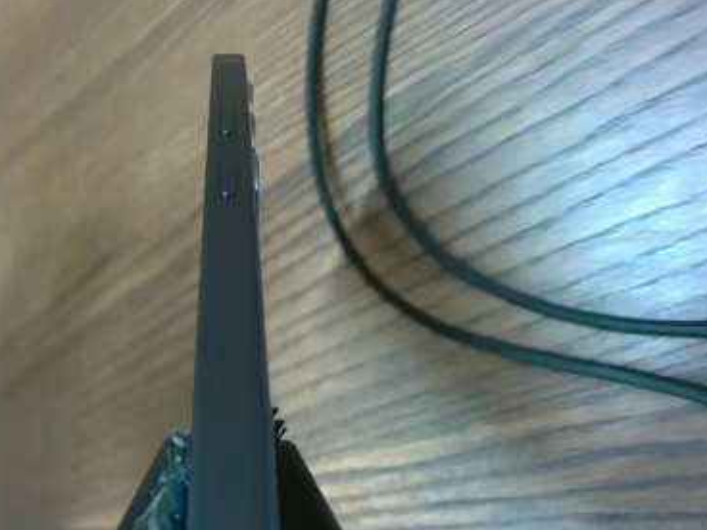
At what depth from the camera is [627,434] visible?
19.9 centimetres

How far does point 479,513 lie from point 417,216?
101mm

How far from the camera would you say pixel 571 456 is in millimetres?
204

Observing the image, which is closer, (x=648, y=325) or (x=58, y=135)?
(x=648, y=325)

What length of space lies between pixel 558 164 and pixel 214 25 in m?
0.164

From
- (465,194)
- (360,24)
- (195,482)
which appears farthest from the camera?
(360,24)

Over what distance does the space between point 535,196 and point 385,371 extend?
0.259 feet

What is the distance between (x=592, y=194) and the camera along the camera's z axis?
207 mm

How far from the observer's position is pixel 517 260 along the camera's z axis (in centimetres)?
21.4

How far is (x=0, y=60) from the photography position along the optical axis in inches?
13.74

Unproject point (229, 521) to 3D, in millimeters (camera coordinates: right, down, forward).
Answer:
(-13, 26, 63)

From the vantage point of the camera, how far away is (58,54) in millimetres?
325

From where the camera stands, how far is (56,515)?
29.9cm

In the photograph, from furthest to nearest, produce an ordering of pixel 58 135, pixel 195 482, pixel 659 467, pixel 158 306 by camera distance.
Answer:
1. pixel 58 135
2. pixel 158 306
3. pixel 659 467
4. pixel 195 482

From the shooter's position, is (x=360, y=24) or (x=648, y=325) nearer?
(x=648, y=325)

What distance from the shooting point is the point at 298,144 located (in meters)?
0.253

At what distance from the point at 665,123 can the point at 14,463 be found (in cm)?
33.4

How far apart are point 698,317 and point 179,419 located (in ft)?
0.643

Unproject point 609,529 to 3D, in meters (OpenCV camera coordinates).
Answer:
(0.074, 0.077, 0.199)

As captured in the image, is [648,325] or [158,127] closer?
[648,325]

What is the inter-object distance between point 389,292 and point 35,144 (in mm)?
228

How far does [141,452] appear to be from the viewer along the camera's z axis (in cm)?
27.7

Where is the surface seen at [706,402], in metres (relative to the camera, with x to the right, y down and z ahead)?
(0.090, 0.035, 0.179)
